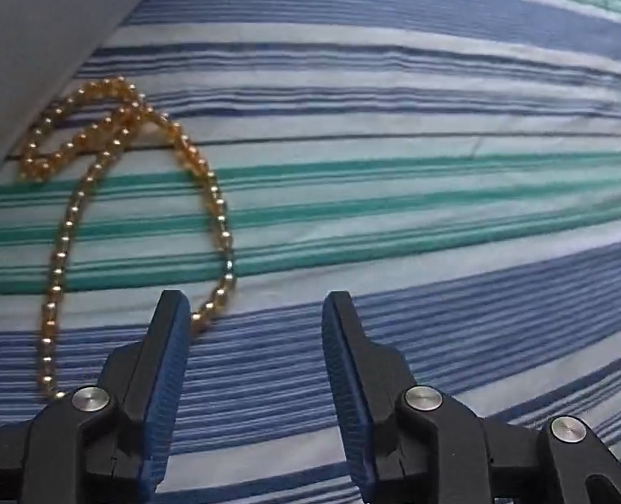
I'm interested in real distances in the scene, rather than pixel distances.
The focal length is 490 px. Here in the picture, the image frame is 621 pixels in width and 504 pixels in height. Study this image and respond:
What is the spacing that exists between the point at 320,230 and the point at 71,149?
4.22 inches

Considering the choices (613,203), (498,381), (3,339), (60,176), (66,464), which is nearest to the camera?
(66,464)

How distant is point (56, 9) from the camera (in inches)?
5.88

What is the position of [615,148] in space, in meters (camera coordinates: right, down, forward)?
(0.210, -0.061, 0.282)

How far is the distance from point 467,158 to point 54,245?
0.635ft

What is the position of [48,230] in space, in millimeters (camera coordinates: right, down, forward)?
(-98, -6, 165)

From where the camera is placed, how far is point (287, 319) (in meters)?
0.18

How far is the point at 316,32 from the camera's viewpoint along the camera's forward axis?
23.7 cm

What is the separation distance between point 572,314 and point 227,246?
0.565 ft

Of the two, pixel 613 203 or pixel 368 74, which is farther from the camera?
pixel 613 203

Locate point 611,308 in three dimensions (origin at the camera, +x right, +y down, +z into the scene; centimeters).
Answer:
(16.5, 3.7, 23.2)

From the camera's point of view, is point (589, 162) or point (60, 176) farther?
point (589, 162)

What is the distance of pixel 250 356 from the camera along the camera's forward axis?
17.3cm

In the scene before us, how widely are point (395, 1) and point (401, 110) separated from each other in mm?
86

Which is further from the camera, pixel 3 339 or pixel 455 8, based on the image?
pixel 455 8

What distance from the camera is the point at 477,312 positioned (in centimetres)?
20.6

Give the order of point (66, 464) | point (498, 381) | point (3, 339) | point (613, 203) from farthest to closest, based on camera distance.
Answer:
1. point (613, 203)
2. point (498, 381)
3. point (3, 339)
4. point (66, 464)

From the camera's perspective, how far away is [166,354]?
9.3 cm

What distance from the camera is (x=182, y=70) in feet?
0.67

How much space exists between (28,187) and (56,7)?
0.07m

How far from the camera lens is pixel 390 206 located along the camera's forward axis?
21.2cm

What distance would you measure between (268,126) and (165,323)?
0.426ft

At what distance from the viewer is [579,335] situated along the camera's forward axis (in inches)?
8.61
